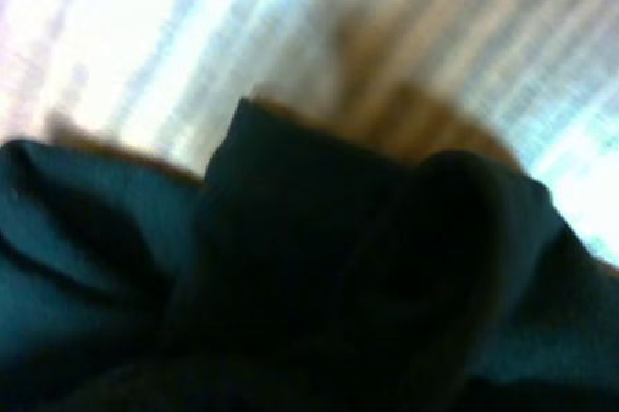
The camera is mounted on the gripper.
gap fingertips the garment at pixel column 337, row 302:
19 mm.
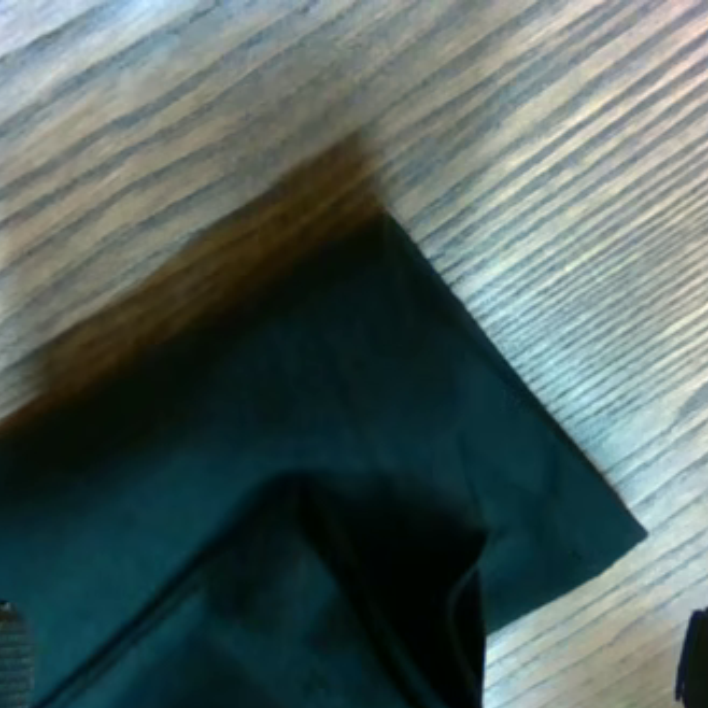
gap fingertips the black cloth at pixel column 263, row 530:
81 mm.
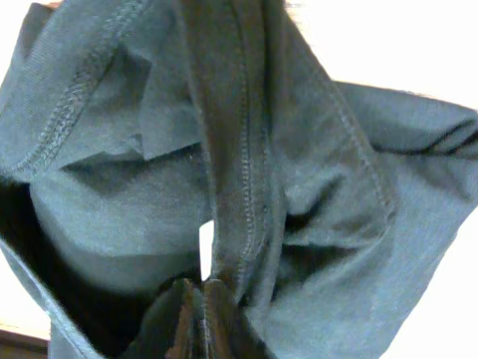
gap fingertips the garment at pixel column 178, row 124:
60 mm.
